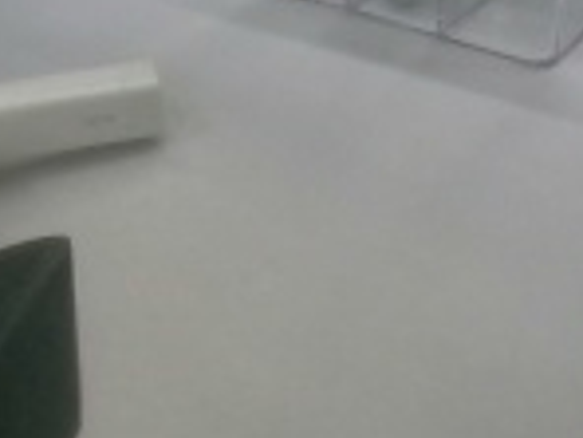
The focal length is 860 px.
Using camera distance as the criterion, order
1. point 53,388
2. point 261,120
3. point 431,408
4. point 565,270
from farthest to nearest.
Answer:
point 261,120, point 565,270, point 431,408, point 53,388

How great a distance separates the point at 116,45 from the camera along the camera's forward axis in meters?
0.34

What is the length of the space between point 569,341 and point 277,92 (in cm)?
13.9

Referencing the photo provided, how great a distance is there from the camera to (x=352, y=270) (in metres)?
0.23

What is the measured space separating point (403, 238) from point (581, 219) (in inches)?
1.98

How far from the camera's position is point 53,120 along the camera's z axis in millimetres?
271

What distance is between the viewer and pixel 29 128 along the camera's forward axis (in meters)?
0.27

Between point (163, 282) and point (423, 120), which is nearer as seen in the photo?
point (163, 282)

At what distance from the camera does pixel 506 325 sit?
0.712 feet

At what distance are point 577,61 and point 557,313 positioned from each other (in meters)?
0.12

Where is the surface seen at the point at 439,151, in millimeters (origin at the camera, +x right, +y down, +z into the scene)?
(46, -21, 271)

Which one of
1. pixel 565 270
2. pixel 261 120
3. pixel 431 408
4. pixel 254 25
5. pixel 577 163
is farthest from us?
pixel 254 25

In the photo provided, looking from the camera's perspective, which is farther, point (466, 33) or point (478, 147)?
point (466, 33)

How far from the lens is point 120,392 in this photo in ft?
0.69

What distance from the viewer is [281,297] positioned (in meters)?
0.23

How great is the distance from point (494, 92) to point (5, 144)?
0.533 ft

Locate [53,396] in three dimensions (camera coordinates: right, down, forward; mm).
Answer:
(-24, 18, 86)

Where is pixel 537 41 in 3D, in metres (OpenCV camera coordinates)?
(0.084, -0.061, 0.297)

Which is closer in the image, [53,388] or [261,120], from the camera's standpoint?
[53,388]

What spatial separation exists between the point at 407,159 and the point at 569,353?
0.280 feet

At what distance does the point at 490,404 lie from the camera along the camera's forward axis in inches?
7.86

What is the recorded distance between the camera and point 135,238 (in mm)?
251
